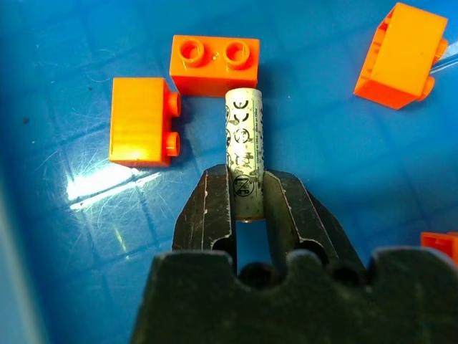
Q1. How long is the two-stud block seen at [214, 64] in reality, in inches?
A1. Maybe 1.2 in.

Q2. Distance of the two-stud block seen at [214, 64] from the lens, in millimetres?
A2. It's roughly 97 mm from the lens.

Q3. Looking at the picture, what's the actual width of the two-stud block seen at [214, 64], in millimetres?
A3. It's about 22 mm across.

